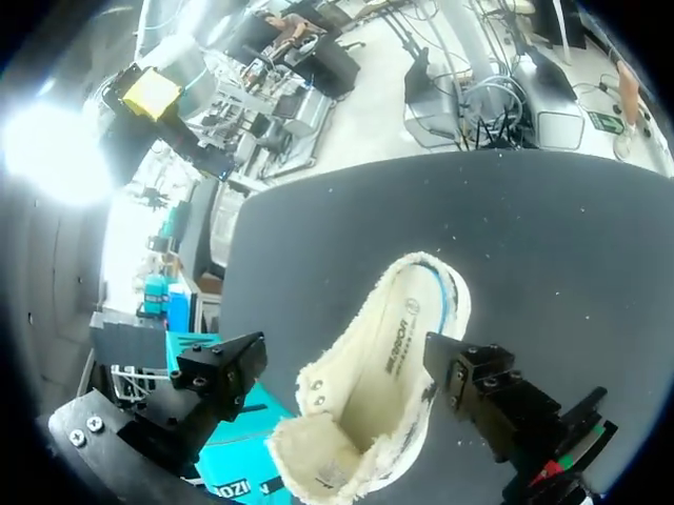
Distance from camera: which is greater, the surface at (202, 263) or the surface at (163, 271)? the surface at (163, 271)
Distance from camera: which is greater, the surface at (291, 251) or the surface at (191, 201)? the surface at (191, 201)
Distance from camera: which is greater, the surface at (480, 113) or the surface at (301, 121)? the surface at (301, 121)
